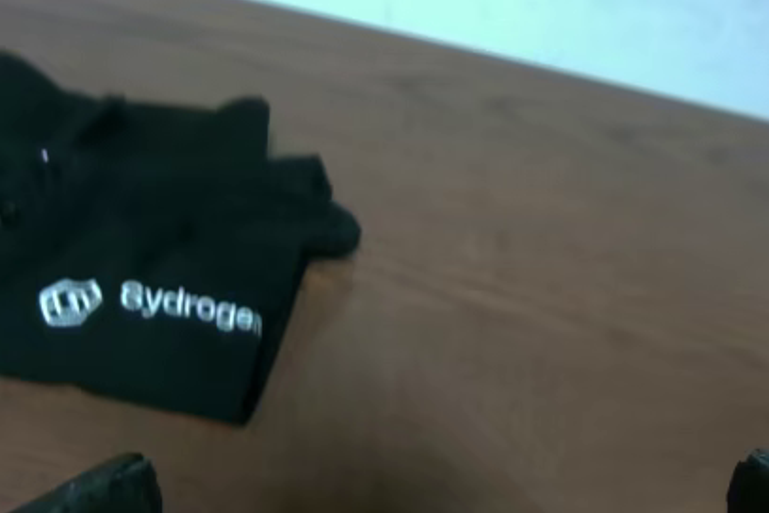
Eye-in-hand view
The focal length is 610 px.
I'm curious how wide the logo near (72, 297) is. Report lengths in cm. No need to be exact. Say it as you would aloud.
Answer:
two centimetres
What is the true 3D distance from the fabric near (80, 249) to the logo near (72, 297), in cm? No need to be exact. Say it as you would aloud.
Answer:
three centimetres
